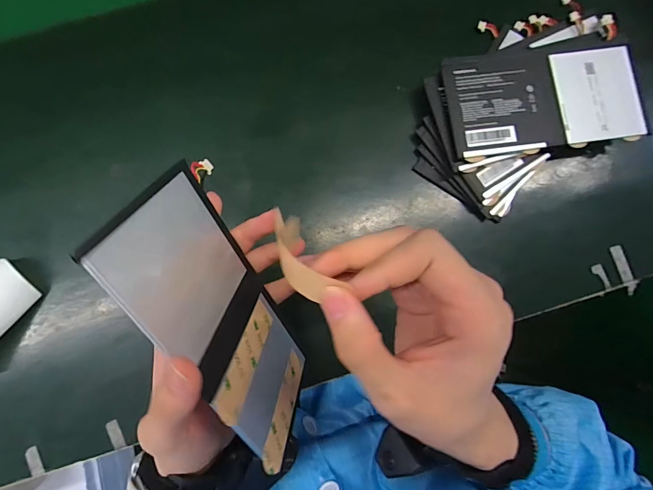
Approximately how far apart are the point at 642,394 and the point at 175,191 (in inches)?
30.47

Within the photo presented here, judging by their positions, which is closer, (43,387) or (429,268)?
(429,268)

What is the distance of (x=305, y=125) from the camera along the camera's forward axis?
0.35 m

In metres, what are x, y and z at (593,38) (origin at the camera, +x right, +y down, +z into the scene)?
(0.239, -0.187, 0.353)

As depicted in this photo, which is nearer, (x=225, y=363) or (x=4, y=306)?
(x=225, y=363)

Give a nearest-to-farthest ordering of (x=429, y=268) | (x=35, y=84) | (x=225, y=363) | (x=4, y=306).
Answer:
(x=429, y=268)
(x=225, y=363)
(x=4, y=306)
(x=35, y=84)

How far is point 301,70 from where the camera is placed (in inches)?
13.86

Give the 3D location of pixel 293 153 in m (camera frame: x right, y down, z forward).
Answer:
(-0.032, -0.086, 0.347)

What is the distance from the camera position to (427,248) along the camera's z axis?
0.17 m

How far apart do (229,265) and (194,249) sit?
0.092 feet

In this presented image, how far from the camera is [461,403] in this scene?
7.00 inches

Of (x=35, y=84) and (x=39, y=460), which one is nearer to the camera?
(x=39, y=460)

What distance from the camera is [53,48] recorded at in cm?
32.7

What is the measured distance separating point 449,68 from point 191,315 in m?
0.30

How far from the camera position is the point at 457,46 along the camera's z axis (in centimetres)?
36.5

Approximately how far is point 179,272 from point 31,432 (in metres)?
0.25

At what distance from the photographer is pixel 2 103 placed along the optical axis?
0.32 metres

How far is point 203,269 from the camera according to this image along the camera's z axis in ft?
0.66

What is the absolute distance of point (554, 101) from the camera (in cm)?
33.4

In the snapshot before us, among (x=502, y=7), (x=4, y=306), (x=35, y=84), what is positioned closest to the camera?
(x=4, y=306)

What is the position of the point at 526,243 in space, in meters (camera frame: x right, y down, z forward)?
(0.179, -0.002, 0.346)

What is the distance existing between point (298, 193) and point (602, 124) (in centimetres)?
26.7

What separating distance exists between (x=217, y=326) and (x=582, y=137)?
33.4 centimetres
